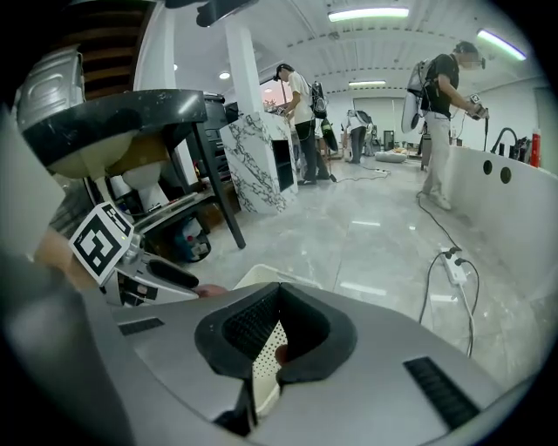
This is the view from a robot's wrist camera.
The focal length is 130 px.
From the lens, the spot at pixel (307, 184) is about 71 inches away.
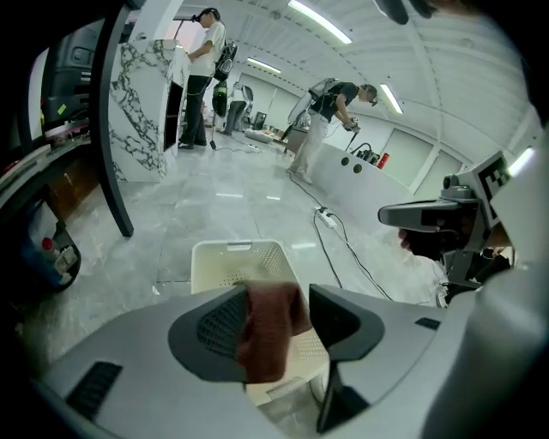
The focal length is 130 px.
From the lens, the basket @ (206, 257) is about 12 inches away.
